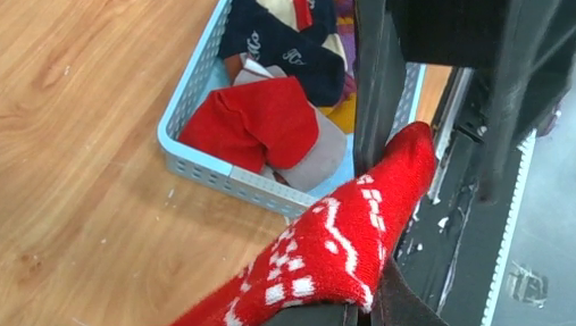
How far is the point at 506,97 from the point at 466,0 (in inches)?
2.60

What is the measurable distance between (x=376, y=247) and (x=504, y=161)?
51 mm

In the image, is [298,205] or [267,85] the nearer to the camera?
[298,205]

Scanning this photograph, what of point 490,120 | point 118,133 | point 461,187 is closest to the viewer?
point 490,120

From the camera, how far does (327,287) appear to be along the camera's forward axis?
0.091 meters

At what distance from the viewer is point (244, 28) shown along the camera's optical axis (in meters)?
0.514

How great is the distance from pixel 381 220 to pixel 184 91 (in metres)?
0.349

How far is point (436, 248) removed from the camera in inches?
20.70

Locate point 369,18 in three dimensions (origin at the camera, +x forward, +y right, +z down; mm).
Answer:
(145, 24, -42)

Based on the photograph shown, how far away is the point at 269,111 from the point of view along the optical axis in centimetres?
46.8

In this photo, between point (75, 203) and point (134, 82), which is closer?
point (75, 203)

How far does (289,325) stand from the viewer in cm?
8.2

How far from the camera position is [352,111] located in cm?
53.3

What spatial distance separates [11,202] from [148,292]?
133 millimetres

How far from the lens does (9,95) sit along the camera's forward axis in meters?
0.478

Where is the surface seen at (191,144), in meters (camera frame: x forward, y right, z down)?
(0.454, -0.083, -0.015)

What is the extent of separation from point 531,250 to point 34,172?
0.528 meters

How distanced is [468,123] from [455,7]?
1.499ft

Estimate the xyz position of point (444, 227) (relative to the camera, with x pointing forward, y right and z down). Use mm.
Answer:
(538, 179, 74)

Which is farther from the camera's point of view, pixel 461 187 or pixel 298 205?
pixel 461 187

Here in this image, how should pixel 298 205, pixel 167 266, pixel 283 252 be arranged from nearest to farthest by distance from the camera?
1. pixel 283 252
2. pixel 298 205
3. pixel 167 266

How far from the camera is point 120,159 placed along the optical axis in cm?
48.0

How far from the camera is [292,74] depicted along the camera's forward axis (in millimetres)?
516
